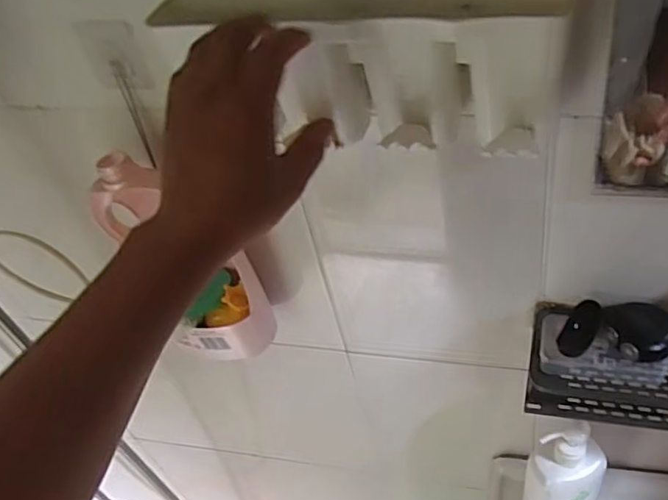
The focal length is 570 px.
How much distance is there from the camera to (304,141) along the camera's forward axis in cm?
39.9

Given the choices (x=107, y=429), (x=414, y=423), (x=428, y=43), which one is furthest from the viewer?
(x=414, y=423)

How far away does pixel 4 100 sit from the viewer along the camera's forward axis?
2.175 feet

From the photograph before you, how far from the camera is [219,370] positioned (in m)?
1.048

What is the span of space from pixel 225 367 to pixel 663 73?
3.114 feet

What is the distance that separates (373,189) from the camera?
7.282 feet

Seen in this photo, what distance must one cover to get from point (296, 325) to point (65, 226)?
283mm

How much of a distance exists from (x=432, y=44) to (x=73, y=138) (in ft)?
1.370

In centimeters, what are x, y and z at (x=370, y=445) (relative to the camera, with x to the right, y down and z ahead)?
(8.6, 45.1, 126.3)

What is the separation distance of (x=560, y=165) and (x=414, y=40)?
170 millimetres

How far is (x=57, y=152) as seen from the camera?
69.7 centimetres

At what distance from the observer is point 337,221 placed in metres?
2.271

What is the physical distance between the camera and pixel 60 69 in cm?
61.8

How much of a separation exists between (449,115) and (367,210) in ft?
5.825

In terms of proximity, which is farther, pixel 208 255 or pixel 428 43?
pixel 428 43

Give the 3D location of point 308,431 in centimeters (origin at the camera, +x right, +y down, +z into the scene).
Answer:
(-5.2, 39.8, 122.8)

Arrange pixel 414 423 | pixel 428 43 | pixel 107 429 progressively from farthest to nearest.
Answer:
pixel 414 423 > pixel 428 43 > pixel 107 429

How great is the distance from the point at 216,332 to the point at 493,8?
440 millimetres

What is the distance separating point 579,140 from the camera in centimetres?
46.3

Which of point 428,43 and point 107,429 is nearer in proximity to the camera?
point 107,429

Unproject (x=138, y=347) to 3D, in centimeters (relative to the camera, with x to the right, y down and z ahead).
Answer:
(-10.7, 5.7, 34.2)

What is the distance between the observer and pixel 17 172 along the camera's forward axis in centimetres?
69.2
